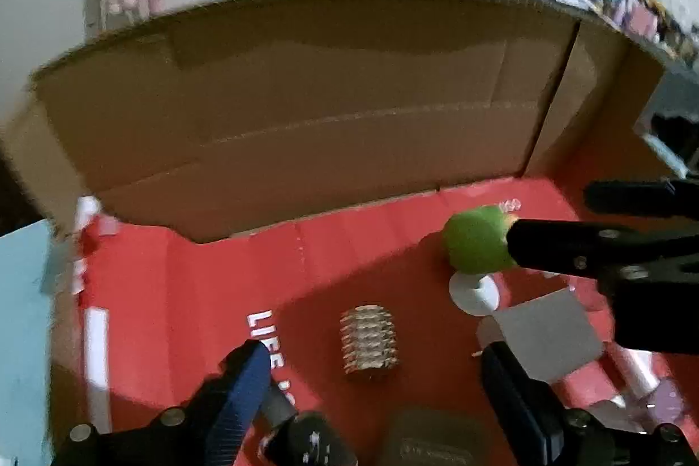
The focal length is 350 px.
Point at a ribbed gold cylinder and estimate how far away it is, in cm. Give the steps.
Pixel: (370, 343)
Edge pixels: (364, 305), (372, 378)
Apparent size = √((372 − 364)² + (378 − 305)²) = 73 px
True size ≈ 3.4 cm
Distance = focal length × true size ÷ apparent size = 350 × 3.4 ÷ 73 = 16.3 cm
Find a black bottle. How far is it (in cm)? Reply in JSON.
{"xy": [308, 449], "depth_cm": 12.3}
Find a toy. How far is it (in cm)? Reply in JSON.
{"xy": [476, 238], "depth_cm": 17.8}
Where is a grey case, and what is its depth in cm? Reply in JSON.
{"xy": [429, 464], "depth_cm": 12.3}
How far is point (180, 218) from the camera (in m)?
0.18
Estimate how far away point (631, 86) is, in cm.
18.2
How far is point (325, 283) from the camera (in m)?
0.19
